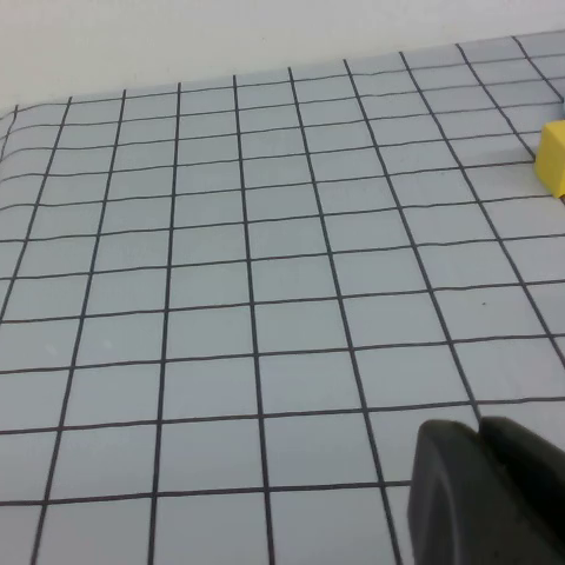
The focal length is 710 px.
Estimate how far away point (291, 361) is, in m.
0.36
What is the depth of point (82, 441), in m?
0.33
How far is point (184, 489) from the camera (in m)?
0.31
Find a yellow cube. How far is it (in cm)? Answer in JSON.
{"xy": [552, 161], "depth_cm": 44.0}
